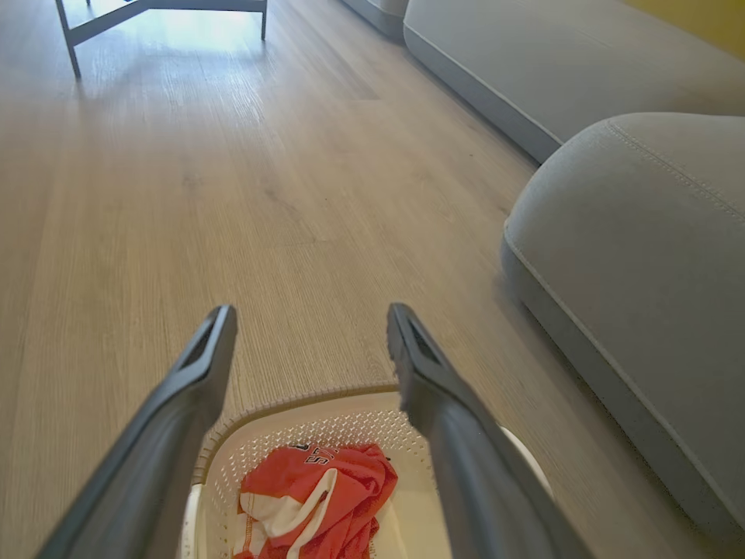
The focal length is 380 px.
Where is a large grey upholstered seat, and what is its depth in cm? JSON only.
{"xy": [663, 243], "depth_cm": 42.8}
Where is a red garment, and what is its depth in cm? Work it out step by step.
Pixel: (317, 487)
Edge pixels: (239, 501), (385, 501)
Apparent span = 385 − 239 = 146 px
Actual span ≈ 15.9 cm
Distance from the camera = focal length × actual span / apparent span = 380 × 15.9 / 146 = 41.4 cm
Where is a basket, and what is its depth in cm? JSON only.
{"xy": [352, 420], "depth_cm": 41.6}
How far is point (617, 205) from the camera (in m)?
0.470
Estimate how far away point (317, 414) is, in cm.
38.7
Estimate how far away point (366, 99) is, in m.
1.220
